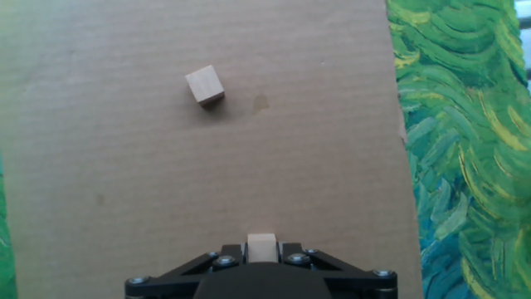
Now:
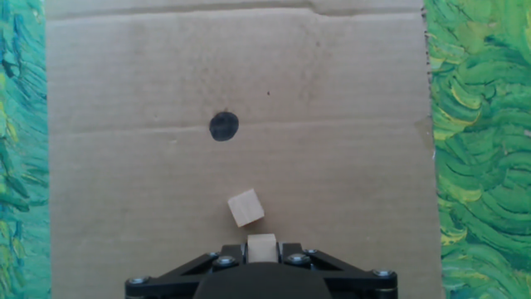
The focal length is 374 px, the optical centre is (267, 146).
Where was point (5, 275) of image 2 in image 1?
out of view
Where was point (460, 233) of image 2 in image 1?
[413, 56]
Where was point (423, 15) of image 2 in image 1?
out of view
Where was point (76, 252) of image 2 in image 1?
[21, 99]
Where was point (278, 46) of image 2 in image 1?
out of view
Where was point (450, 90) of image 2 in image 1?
out of view
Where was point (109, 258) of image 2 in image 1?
[57, 102]
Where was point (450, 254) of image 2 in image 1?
[405, 77]
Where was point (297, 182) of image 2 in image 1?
[248, 12]
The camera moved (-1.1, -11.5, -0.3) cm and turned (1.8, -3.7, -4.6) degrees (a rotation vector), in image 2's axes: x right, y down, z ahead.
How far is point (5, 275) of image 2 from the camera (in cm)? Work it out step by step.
Match in image 1: out of view, so can't triangulate
Depth ≈ 27.9 cm
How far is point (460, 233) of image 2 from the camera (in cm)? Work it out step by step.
Match in image 1: (413, 56)
Lens distortion: small
Without the rotation = (413, 56) rotated by (-1.8, 3.7, 4.6) degrees = (447, 79)
Disparity in y = 79 - 233 = -154 px
Pixels from centre = 79 - 146 = -67 px
Depth = (focal length * move down - pixels from centre * move ahead) / disparity = (374 * (-11.5) - (-67) * (-0.3)) / (-154) = (-4301 - 20.1) / (-154) = -4321.1 / (-154) = 28.1 cm
